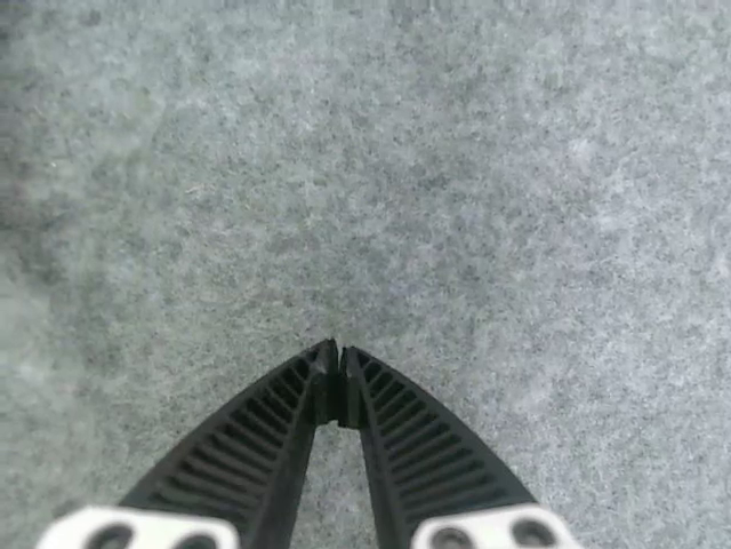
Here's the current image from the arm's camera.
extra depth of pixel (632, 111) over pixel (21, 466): 3.4 cm
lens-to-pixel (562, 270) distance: 15.8 cm
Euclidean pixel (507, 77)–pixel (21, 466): 17.1 cm
